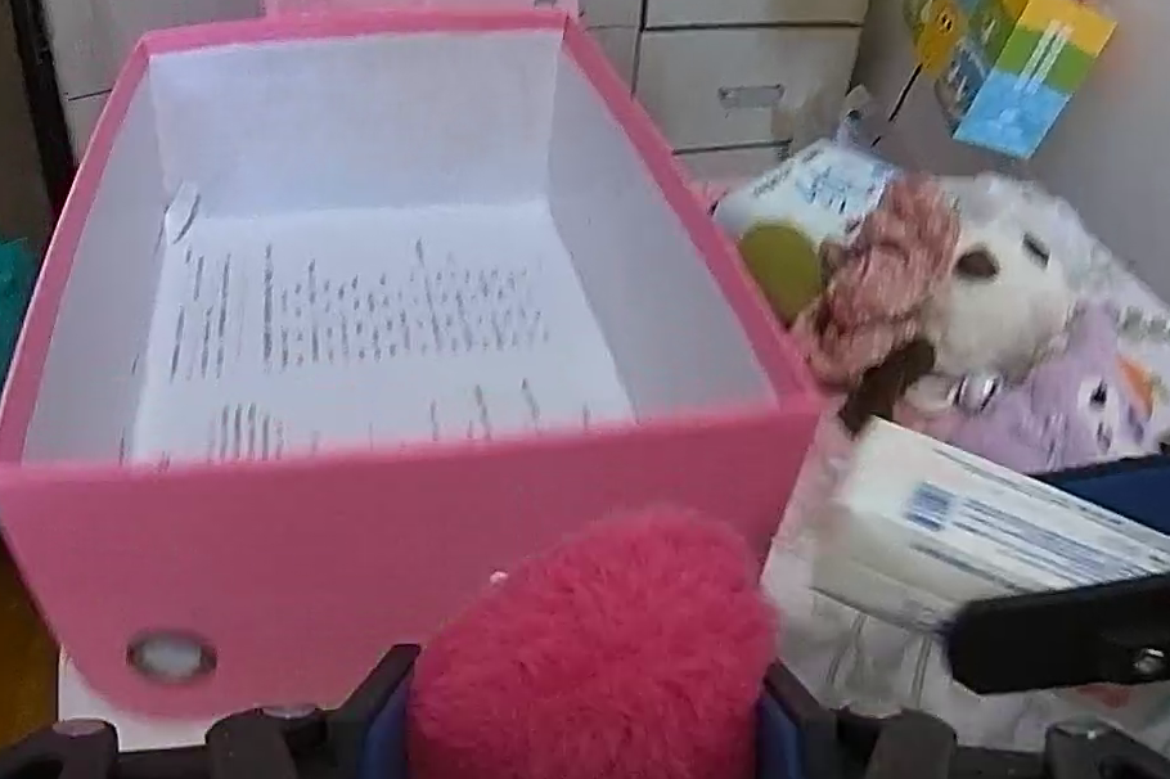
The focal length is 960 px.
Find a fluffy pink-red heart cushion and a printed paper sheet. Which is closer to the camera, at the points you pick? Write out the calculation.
Fluffy pink-red heart cushion: pixel (593, 685), depth ≈ 12.3 cm
Printed paper sheet: pixel (370, 332), depth ≈ 40.3 cm
Compare the depths: 12.3 < 40.3
Closer: fluffy pink-red heart cushion
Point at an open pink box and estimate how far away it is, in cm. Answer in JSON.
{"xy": [358, 537], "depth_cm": 22.5}
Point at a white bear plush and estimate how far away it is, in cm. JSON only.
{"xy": [998, 280], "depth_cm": 38.4}
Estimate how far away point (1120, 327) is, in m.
0.47
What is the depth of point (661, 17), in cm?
112.0
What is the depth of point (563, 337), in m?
0.41
